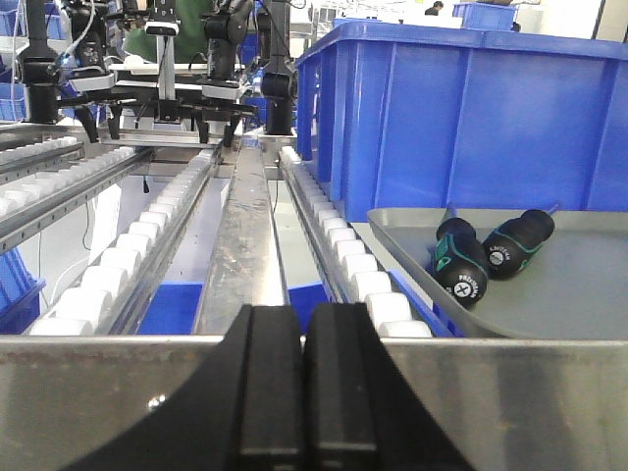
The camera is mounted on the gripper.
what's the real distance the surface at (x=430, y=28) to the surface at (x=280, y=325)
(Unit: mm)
357 mm
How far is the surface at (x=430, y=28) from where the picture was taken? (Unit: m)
0.39 m
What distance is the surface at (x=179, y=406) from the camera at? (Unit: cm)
8 cm
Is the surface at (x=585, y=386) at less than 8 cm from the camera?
no
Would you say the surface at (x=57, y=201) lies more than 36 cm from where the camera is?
yes
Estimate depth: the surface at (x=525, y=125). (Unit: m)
0.43 m
